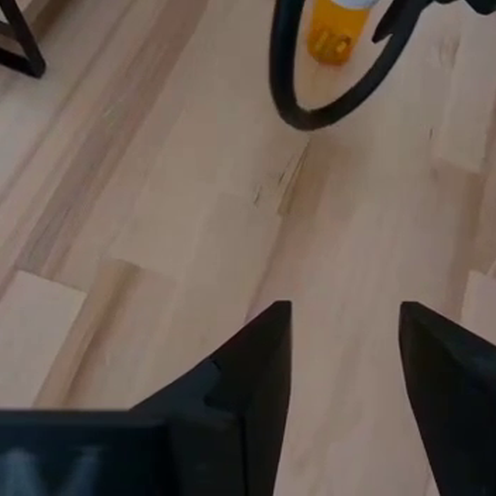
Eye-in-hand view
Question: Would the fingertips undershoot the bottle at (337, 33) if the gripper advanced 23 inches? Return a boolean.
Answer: false

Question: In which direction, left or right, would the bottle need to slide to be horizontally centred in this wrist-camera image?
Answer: left

